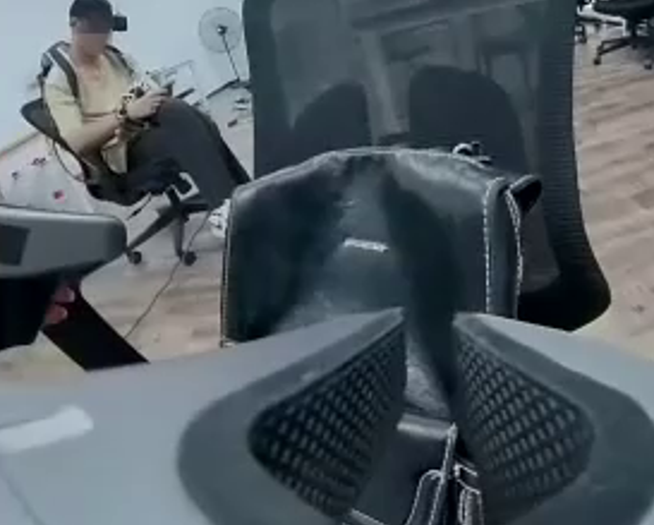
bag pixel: (360, 236)
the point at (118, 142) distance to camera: 1.47 meters
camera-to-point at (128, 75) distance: 1.48 meters
